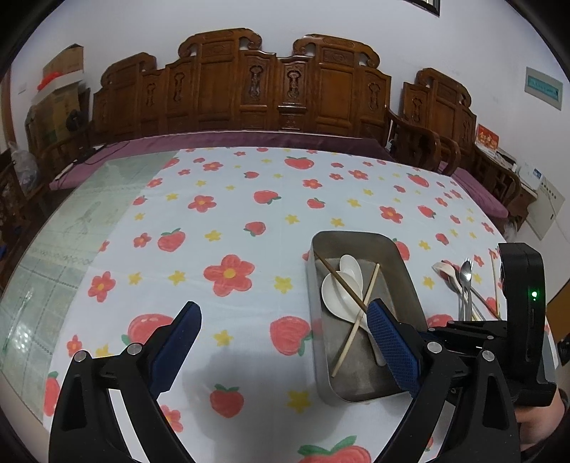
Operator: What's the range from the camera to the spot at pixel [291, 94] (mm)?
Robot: about 1048 millimetres
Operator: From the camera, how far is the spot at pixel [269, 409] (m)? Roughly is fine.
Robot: about 0.17 metres
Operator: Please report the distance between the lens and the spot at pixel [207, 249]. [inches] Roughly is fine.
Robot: about 13 inches
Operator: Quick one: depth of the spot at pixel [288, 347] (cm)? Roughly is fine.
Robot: about 22 centimetres
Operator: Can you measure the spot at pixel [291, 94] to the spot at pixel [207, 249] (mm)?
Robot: about 1133 millimetres
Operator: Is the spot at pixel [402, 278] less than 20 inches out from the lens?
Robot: yes
